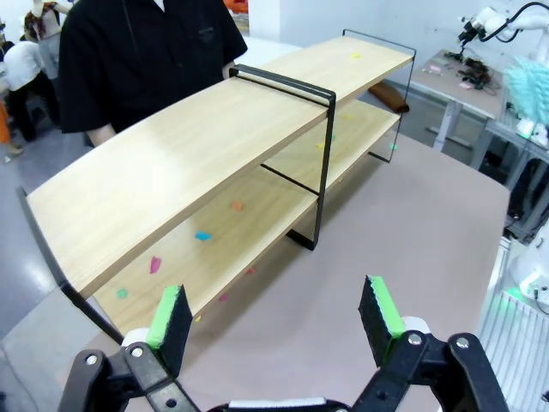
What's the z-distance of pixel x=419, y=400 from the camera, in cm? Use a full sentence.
In this image, the depth of pixel x=419, y=400 is roughly 43.9 cm.
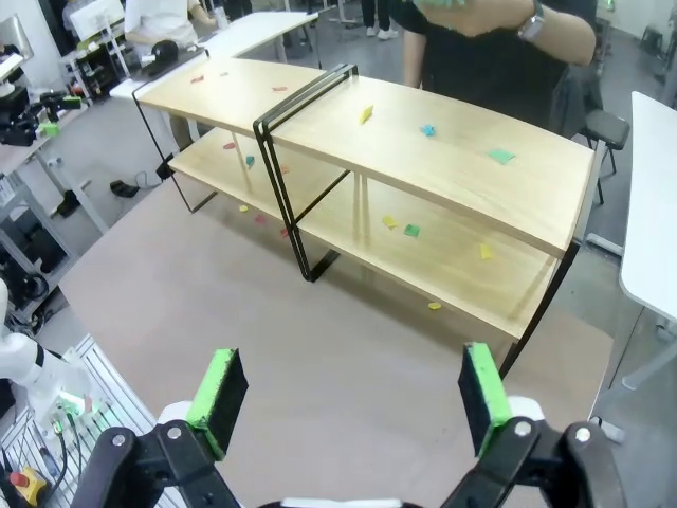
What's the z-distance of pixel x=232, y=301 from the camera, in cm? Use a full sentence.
In this image, the depth of pixel x=232, y=301 is roughly 75.0 cm.
